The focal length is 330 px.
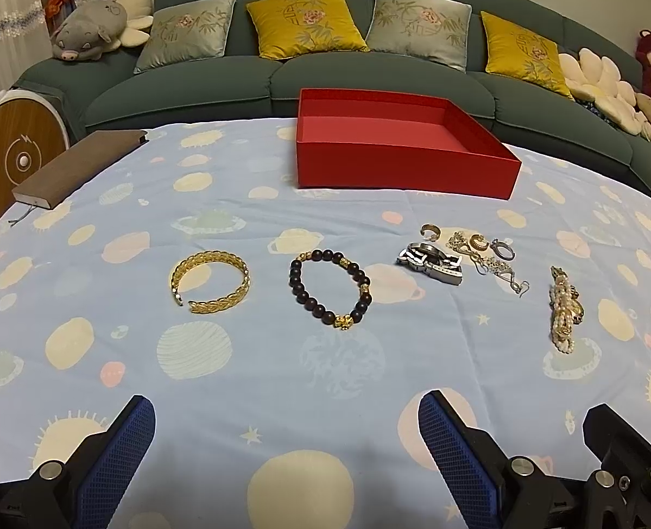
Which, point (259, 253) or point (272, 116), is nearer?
point (259, 253)

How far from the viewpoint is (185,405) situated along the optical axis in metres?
0.162

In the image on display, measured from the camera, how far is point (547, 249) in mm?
281

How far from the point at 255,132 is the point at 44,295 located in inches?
13.73

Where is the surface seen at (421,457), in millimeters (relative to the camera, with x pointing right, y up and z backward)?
(51, -96, -147)

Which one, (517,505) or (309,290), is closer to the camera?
(517,505)

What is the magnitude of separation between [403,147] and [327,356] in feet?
0.689

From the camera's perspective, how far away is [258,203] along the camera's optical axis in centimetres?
31.0

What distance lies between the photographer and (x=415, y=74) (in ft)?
3.036

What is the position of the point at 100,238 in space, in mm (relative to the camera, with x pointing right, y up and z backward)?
(-216, 32, -275)

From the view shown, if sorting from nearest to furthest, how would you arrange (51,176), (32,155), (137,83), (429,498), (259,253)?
(429,498)
(259,253)
(51,176)
(32,155)
(137,83)

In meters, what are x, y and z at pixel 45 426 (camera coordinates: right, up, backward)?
(-0.174, -0.096, -0.137)

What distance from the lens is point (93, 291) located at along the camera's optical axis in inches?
8.79

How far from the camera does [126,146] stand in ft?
1.409

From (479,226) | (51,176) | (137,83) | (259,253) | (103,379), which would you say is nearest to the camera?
(103,379)

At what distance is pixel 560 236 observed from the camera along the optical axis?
300 millimetres

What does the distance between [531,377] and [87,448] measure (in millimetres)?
232

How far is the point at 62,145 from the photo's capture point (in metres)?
0.887

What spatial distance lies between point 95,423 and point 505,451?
236 mm

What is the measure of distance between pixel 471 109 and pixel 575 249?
79.0 cm

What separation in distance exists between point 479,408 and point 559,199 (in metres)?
0.346

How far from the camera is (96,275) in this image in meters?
0.237

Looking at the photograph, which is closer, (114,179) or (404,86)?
(114,179)
